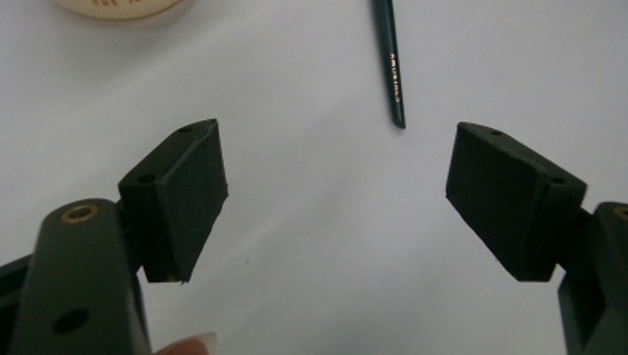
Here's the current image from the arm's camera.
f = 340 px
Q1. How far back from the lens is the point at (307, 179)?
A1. That's 18 cm.

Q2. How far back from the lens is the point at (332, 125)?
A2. That's 19 cm.

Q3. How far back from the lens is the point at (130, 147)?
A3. That's 17 cm.

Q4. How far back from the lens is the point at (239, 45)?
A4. That's 20 cm.

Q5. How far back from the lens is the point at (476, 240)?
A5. That's 18 cm.

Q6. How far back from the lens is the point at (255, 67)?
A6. That's 20 cm.

